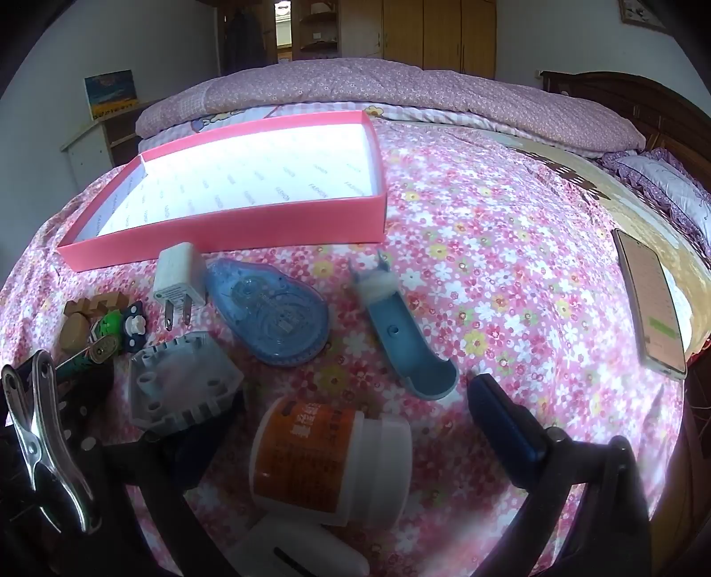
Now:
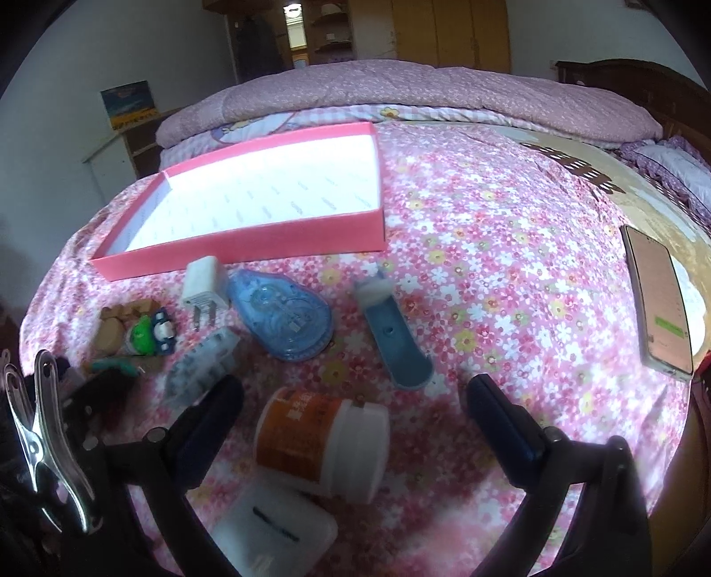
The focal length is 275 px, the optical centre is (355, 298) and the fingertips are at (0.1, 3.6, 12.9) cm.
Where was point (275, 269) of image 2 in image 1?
[259, 259]
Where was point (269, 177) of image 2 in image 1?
[252, 163]
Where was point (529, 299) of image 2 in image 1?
[537, 298]
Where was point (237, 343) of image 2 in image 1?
[216, 344]
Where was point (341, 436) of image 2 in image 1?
[360, 455]
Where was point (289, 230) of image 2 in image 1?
[276, 216]
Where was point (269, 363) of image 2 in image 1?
[254, 369]
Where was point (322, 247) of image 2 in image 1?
[314, 235]
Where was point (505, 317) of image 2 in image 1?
[514, 316]
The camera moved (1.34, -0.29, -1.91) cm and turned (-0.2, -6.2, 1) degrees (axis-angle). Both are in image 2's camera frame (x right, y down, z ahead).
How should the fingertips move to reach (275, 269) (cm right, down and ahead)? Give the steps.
Same point in image 1: (259, 259)
Lens distortion: too large to triangulate
Estimated depth ≈ 17.8 cm
Right of the camera ≈ -5.3 cm
Down from the camera ≈ -2.0 cm
From the fingertips = (right, down, depth) - fingertips = (-5.3, -2.0, 17.8) - (0.1, 3.6, 12.9) = (-5.4, -5.6, 4.9) cm
Is that point where the fingertips would close? no
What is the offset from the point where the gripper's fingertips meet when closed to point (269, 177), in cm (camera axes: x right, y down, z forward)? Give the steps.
Same point in image 1: (252, 163)
Lens distortion: too large to triangulate
Estimated depth ≈ 25.7 cm
Right of the camera ≈ -9.0 cm
Down from the camera ≈ -12.6 cm
From the fingertips = (right, down, depth) - fingertips = (-9.0, -12.6, 25.7) - (0.1, 3.6, 12.9) = (-9.1, -16.2, 12.8) cm
Is that point where the fingertips would close? no
